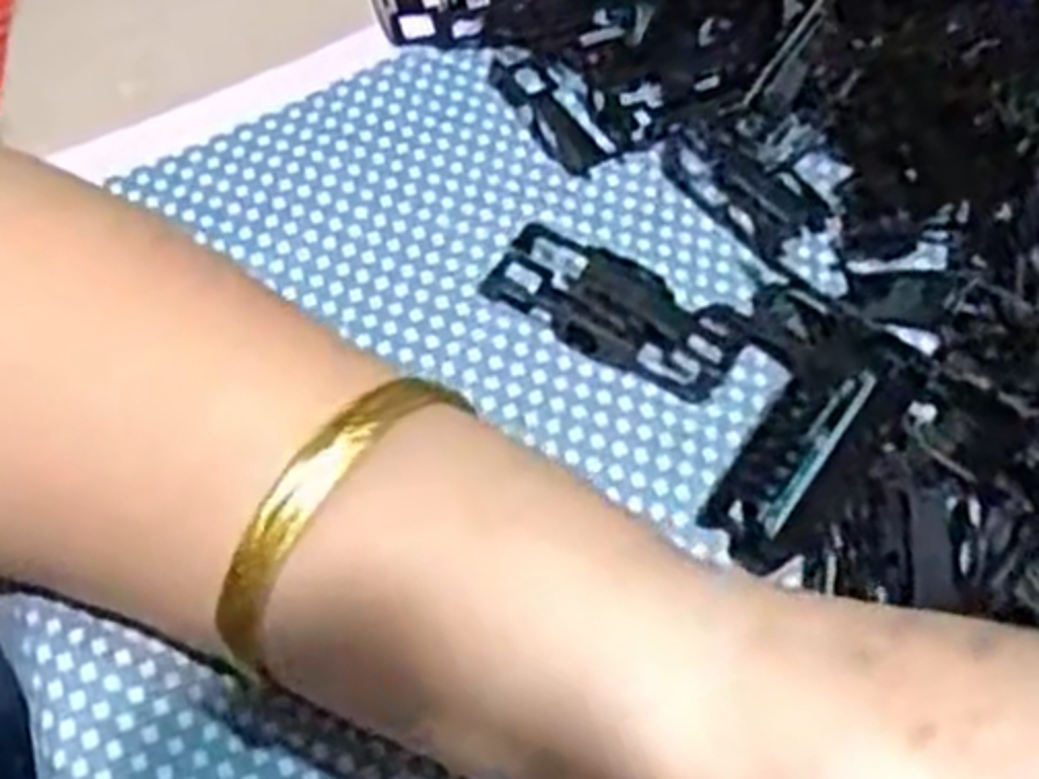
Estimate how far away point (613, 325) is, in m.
0.307
